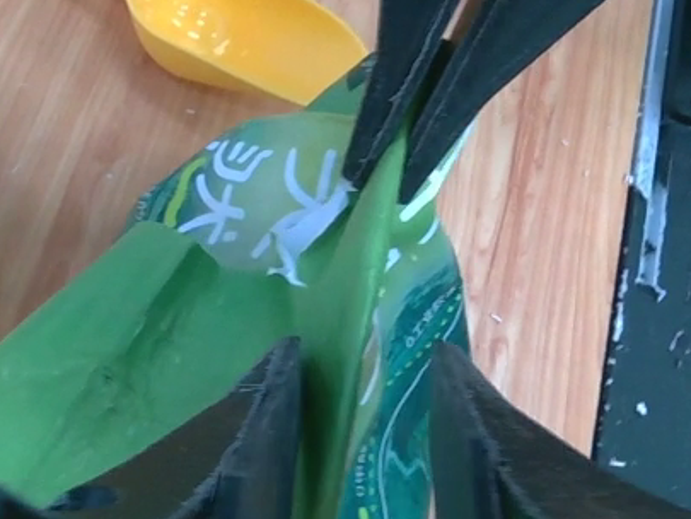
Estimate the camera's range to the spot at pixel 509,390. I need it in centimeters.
35.5
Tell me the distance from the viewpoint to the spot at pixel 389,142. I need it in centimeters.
15.4
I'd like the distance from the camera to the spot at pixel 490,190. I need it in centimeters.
38.2
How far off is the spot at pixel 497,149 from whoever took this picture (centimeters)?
39.0
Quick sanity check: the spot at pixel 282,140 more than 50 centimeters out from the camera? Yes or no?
no
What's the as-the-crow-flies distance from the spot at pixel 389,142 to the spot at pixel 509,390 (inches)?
9.0
